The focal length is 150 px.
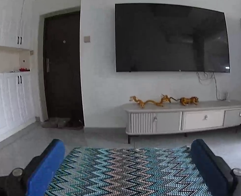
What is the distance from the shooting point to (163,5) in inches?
62.96

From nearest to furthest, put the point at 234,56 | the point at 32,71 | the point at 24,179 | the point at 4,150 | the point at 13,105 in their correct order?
the point at 24,179, the point at 4,150, the point at 234,56, the point at 13,105, the point at 32,71

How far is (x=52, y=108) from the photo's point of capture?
2.682m

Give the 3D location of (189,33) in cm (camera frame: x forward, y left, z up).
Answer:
(163.5, -85.9, 81.0)

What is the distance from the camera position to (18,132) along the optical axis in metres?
1.936

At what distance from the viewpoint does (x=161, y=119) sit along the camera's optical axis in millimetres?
1613

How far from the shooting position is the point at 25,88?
7.270 feet

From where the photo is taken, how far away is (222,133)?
1.637m

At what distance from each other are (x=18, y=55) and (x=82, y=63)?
1.490 m

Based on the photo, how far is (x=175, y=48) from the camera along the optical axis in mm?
1688

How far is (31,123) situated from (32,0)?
229.7 centimetres

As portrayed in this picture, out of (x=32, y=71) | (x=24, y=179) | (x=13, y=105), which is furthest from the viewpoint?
(x=32, y=71)

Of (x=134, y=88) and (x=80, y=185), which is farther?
(x=134, y=88)

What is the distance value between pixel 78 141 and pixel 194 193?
5.321 feet

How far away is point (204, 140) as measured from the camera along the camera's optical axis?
1572mm

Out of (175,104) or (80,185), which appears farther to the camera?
(175,104)

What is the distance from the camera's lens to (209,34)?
160.4cm

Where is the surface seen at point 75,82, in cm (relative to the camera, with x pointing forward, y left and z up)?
(254.5, 79.0, 27.3)

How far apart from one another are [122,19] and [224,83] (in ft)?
5.362

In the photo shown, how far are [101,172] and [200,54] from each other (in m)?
1.795

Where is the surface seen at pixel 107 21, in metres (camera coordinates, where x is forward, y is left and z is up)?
(1.766, 0.180, 0.988)

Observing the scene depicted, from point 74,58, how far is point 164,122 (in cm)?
183.5

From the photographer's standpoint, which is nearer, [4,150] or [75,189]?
[75,189]
